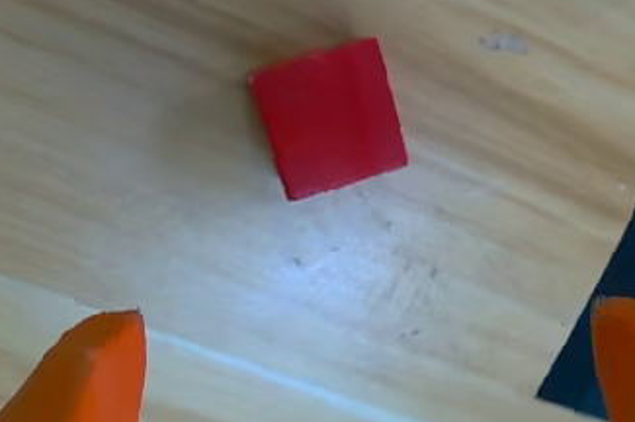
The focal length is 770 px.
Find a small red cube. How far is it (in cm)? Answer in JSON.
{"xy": [327, 102], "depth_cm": 23.0}
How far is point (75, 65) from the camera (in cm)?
25.6
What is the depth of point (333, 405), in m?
0.31
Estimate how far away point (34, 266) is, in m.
0.28
